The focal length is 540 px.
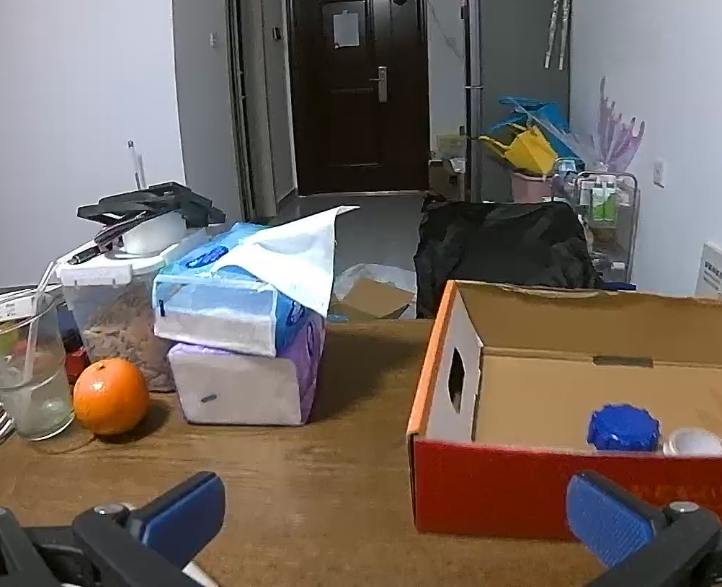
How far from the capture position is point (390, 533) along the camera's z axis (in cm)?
29.2

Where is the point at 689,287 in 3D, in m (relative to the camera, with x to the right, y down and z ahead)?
(0.990, -0.038, 1.419)

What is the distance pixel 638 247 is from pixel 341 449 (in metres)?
1.829

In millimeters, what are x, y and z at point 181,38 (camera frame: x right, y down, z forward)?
(-915, -1301, 2418)

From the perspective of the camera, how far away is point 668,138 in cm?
153.2

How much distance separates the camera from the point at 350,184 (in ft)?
15.459

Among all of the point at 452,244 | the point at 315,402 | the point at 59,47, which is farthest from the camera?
the point at 59,47

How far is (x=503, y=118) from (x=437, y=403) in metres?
2.695

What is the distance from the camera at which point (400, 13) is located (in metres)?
4.114

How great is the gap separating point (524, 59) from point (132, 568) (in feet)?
9.914

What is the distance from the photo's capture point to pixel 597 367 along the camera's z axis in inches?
17.52

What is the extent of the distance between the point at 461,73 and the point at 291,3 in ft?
5.182

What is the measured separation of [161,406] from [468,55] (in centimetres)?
276.2

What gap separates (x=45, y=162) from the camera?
2.520 meters

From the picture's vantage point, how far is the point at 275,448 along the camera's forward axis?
0.374 metres

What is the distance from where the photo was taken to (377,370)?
1.536 ft

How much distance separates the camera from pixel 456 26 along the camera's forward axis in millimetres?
4101

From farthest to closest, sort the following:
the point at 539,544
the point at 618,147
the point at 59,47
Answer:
1. the point at 59,47
2. the point at 618,147
3. the point at 539,544

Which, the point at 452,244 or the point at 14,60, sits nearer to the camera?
the point at 452,244

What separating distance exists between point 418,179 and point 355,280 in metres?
2.639

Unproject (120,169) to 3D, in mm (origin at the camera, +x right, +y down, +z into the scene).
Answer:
(-1235, -655, 2536)

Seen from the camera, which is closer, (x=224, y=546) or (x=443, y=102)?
(x=224, y=546)
